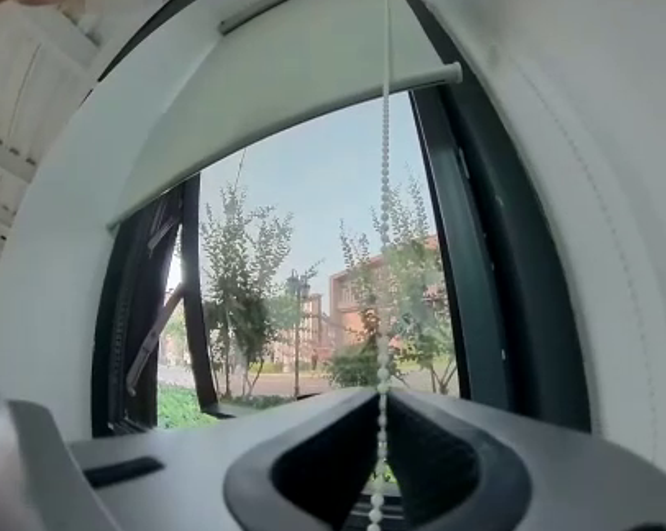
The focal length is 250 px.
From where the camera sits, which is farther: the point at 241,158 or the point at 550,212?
the point at 241,158

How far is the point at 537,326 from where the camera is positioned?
133 millimetres

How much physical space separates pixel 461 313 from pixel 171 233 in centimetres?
71.9

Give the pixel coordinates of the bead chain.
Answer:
(381, 410)

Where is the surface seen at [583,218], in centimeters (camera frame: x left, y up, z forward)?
(-14.7, 2.9, 10.1)

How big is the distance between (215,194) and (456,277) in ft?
2.222

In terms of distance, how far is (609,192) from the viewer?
7.4cm

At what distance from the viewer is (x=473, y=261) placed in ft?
0.650

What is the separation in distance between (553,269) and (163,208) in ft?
2.582

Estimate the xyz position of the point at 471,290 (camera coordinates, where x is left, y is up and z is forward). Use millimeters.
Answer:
(-119, -22, 191)

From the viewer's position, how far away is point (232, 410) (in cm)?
56.9

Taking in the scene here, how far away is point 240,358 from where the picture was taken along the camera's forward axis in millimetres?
580

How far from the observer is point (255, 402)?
0.548 meters

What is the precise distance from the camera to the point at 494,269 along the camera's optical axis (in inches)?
7.54

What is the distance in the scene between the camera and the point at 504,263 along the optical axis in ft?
0.573

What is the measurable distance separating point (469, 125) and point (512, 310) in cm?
19.3

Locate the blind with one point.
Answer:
(287, 66)

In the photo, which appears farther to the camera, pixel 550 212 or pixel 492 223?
pixel 492 223

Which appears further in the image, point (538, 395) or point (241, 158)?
point (241, 158)
